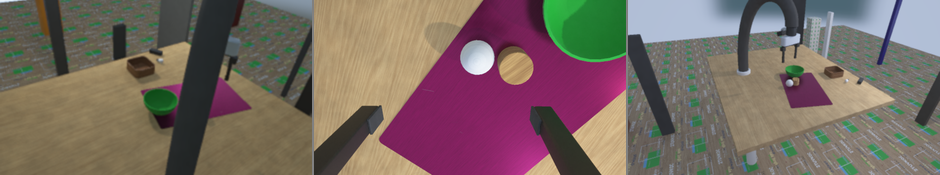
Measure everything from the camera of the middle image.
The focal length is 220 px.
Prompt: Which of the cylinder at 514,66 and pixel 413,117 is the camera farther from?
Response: Pixel 413,117.

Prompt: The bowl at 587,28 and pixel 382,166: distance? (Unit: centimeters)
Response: 38cm.

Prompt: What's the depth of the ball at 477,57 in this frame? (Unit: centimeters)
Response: 25cm.

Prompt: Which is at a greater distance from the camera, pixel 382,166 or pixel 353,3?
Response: Pixel 382,166.

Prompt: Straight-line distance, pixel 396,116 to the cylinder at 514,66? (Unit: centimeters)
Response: 20cm.

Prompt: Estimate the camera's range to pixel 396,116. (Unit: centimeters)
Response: 34cm.

